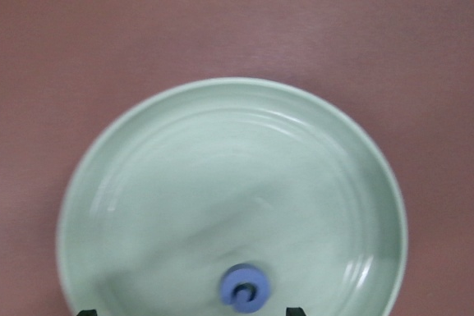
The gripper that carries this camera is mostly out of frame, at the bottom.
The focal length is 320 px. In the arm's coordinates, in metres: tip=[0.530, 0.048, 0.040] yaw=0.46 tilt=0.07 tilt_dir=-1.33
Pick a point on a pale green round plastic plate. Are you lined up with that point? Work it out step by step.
Pale green round plastic plate: pixel (224, 172)
Where the gripper would land: (196, 277)
Error right in the picture ≈ 0.018 m
Error up in the picture ≈ 0.068 m
Picture right, in the arm's axes = (cos(yaw), sin(yaw)) = (cos(0.46), sin(0.46)) = (0.896, 0.444)
Picture up, in the arm's axes = (-sin(yaw), cos(yaw)) = (-0.444, 0.896)
Move = error right * picture right + error up * picture up = 0.018 * (0.896, 0.444) + 0.068 * (-0.444, 0.896) = (-0.014, 0.069) m
Target = tip + move = (0.530, 0.048) + (-0.014, 0.069) = (0.516, 0.117) m
Length of the move = sqrt((-0.014)^2 + 0.069^2) = 0.070 m
Lined up (within 0.02 m)? 0.070 >= 0.02, so no
